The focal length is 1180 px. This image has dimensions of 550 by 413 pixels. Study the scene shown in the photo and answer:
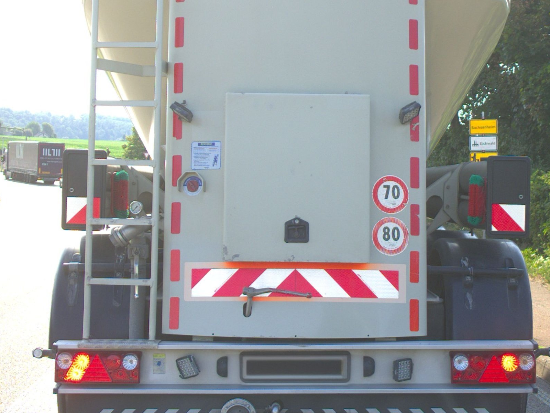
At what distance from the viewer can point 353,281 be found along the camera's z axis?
5851 millimetres

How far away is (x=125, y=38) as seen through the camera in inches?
263

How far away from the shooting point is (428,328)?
595 centimetres

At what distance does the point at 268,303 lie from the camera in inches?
231

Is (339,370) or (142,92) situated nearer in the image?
(339,370)

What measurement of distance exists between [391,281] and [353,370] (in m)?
0.48

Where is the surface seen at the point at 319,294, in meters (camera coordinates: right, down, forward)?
(0.22, 0.43, 5.82)

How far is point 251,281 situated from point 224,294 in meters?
0.14

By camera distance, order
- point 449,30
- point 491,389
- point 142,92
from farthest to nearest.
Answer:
1. point 142,92
2. point 449,30
3. point 491,389

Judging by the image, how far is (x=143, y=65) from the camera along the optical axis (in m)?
6.75

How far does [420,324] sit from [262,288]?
32.1 inches

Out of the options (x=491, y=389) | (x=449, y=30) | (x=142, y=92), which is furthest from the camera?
(x=142, y=92)

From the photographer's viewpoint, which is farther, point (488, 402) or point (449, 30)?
point (449, 30)

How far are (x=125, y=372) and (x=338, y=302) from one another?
44.1 inches

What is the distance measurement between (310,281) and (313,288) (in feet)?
0.13

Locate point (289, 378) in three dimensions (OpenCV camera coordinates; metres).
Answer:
(0.07, 0.86, 5.96)

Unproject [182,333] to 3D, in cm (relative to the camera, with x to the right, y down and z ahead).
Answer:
(-46, 63, 587)

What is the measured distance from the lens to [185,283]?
234 inches

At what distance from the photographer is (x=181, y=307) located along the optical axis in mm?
5935

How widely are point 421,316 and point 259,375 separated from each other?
2.83ft

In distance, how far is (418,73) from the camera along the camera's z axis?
6.07 m

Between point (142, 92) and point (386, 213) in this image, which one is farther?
point (142, 92)

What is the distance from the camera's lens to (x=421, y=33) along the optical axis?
20.0 ft
